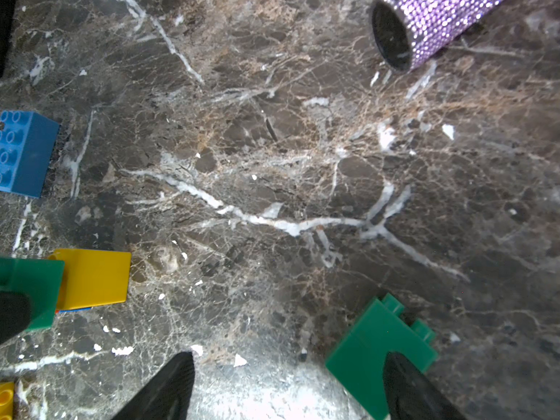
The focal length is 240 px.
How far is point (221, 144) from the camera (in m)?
0.167
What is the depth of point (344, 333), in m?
0.129
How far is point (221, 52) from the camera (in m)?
0.178
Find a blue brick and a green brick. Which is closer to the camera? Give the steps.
Blue brick: at (20, 157), depth: about 19.3 cm
Green brick: at (378, 336), depth: about 11.0 cm
Compare the depths: 11.0 < 19.3
Closer: green brick
